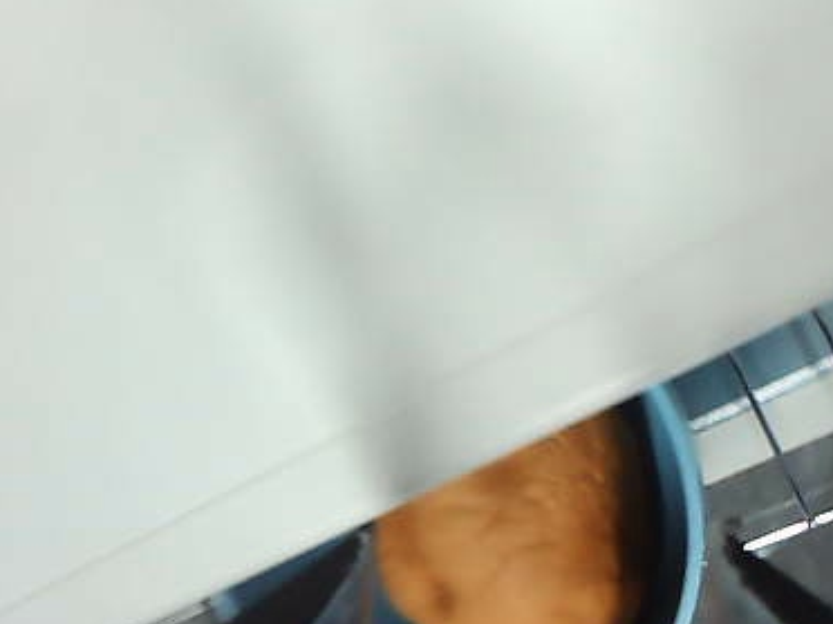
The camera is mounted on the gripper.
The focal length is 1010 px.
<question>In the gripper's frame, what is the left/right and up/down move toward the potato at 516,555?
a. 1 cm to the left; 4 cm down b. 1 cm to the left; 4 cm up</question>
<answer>a.</answer>
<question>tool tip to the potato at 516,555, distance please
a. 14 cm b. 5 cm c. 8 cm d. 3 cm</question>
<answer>c.</answer>
